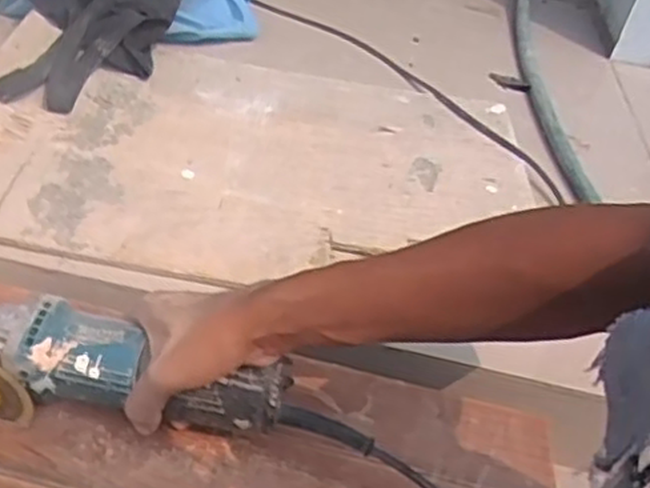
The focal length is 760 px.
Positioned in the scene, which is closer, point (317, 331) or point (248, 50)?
point (317, 331)

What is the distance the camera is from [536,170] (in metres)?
0.891

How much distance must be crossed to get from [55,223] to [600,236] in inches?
17.83

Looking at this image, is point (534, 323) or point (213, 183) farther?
point (213, 183)

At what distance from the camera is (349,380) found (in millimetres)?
637

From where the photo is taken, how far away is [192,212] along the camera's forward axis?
0.726 m

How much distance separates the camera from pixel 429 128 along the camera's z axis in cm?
90.9

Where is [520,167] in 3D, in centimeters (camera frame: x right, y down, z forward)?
(21.8, -8.8, 88.4)

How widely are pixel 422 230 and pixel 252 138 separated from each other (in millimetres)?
216

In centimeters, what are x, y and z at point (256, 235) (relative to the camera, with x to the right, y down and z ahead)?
(-6.4, -0.8, 70.9)

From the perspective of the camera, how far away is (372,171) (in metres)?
0.822

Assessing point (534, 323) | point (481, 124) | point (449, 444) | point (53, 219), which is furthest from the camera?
point (481, 124)

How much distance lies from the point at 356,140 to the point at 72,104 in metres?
0.318

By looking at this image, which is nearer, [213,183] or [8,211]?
[8,211]

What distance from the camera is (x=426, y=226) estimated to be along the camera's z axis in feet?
2.535

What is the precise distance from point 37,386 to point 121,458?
0.259ft

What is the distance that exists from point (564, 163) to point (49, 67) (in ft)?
1.974

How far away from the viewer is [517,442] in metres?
0.626

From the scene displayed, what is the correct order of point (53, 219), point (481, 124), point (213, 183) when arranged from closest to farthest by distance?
point (53, 219), point (213, 183), point (481, 124)

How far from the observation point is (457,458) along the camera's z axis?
60.1cm

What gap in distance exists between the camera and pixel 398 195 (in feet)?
2.628

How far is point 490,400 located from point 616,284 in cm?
21.7

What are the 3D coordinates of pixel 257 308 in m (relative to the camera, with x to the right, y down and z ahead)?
(-0.043, 0.041, 0.489)
